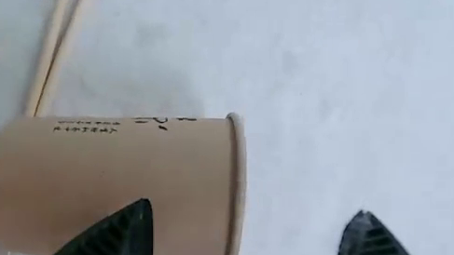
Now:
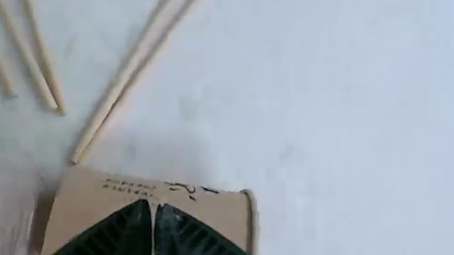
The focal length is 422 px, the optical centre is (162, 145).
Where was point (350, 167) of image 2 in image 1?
[362, 82]
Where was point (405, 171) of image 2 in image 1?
[432, 77]
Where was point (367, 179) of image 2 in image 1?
[385, 93]
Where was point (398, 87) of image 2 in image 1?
out of view
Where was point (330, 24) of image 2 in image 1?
out of view
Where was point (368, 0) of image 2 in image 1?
out of view
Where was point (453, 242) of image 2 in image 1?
out of view
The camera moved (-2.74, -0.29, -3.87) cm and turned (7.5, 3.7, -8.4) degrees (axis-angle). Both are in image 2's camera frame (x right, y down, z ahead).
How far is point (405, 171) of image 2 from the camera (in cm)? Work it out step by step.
Match in image 1: (432, 77)
Lens distortion: small
With the camera's turn undone = (432, 77) rotated by (-7.5, -3.7, 8.4) degrees = (396, 170)
Parallax in x = 396 − 405 = -9 px, too small to triangulate
Estimated depth ≈ 28.6 cm
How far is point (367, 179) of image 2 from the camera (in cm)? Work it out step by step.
Match in image 1: (385, 93)
Lens distortion: small
With the camera's turn undone = (385, 93) rotated by (-7.5, -3.7, 8.4) degrees = (352, 179)
Parallax in x = 352 − 367 = -15 px
Pixels from centre = 352 − 162 = 190 px
Depth = (focal length × move right − pixels from centre × move ahead) ÷ parallax = (422 × (-2.74) − 190 × (-3.87)) ÷ (-15) = (-1156.28 − (-735.3)) ÷ (-15) = -420.98 ÷ (-15) = 28.1 cm
